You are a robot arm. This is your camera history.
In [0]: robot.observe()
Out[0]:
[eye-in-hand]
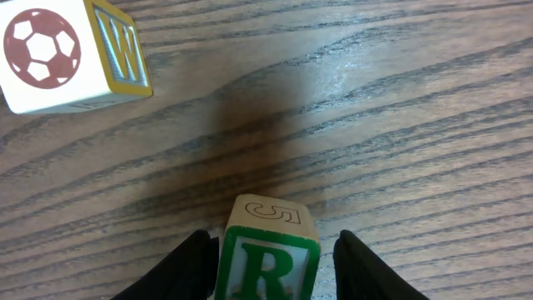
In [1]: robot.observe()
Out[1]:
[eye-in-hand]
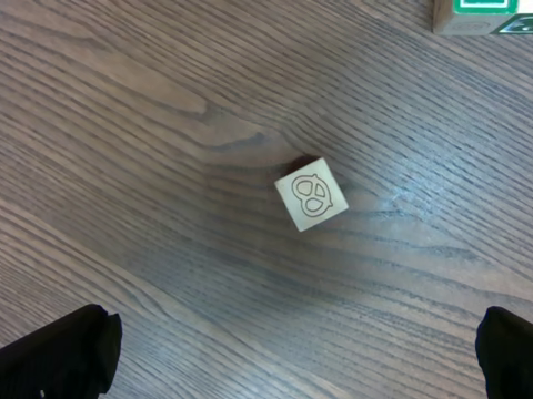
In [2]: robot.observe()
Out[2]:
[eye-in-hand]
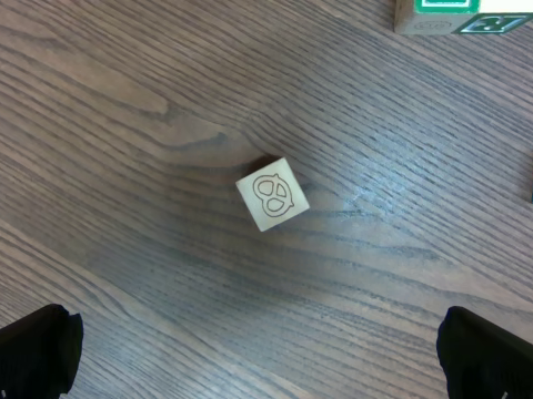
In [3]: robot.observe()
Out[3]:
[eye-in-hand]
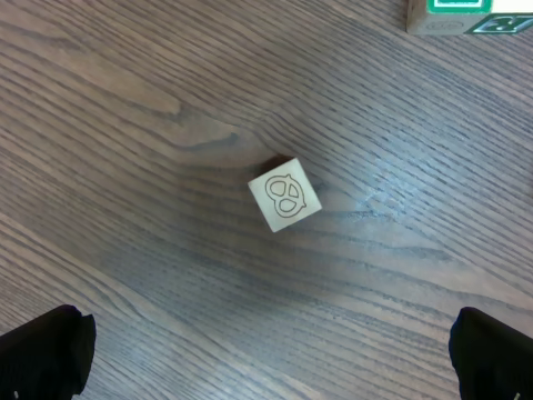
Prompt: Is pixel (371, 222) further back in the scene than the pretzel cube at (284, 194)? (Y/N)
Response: Y

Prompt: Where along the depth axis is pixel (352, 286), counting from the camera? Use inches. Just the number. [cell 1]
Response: 8.7

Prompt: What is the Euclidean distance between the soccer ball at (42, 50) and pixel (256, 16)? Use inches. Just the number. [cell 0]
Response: 2.7

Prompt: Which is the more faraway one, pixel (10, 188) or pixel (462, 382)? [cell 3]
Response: pixel (10, 188)

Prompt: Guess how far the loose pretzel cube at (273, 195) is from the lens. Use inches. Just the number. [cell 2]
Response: 7.5

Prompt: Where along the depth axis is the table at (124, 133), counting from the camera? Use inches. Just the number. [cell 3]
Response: 8.8

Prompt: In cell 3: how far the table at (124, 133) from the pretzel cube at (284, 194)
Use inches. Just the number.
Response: 4.4

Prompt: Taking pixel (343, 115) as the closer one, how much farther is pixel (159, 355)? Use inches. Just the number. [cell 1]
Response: 1.4

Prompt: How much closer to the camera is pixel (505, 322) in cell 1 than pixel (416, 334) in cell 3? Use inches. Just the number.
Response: 5.7

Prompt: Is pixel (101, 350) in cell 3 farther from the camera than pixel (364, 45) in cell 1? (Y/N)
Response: Y

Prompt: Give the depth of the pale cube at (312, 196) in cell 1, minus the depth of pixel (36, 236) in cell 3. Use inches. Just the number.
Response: -1.8

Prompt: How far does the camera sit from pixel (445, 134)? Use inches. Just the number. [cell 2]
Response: 8.5

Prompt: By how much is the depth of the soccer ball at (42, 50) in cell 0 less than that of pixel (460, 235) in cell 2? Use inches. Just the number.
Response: 5.8

